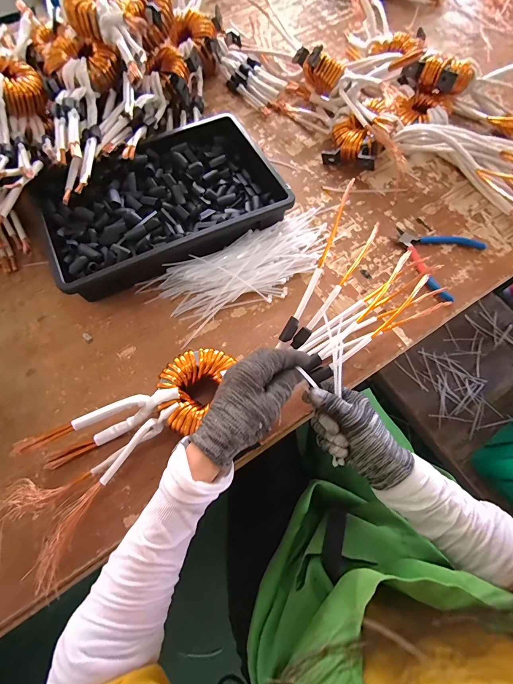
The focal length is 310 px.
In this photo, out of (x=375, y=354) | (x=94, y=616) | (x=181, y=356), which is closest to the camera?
(x=94, y=616)

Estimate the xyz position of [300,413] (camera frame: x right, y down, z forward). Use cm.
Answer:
(5.8, 9.5, 41.3)

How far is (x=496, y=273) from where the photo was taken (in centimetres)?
50.1

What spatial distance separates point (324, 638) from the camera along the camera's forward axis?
0.937 ft

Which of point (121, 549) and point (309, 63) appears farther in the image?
point (309, 63)

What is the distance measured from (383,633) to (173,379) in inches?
12.41

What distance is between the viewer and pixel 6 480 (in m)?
0.39

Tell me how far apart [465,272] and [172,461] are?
0.52m

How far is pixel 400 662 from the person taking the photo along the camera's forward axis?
0.783 feet

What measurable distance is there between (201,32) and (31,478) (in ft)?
2.77

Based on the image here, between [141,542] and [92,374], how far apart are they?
259mm

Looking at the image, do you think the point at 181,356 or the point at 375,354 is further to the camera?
the point at 375,354

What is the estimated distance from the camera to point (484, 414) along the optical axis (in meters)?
0.99

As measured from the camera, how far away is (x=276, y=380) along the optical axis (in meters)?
0.32

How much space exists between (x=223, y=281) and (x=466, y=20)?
0.99 metres

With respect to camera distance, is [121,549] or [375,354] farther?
[375,354]

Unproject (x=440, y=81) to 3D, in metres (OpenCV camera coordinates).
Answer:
(0.338, -0.479, 0.572)

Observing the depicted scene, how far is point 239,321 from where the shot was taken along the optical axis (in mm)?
475

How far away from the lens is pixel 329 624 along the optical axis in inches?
11.62

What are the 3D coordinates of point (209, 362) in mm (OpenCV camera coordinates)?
(-62, 27, 409)

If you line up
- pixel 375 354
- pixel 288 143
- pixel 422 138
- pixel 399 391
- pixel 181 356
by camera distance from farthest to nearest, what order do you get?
pixel 399 391 > pixel 288 143 > pixel 422 138 > pixel 375 354 > pixel 181 356

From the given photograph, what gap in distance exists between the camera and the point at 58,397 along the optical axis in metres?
0.43

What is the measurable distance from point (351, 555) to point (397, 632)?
5.34 inches
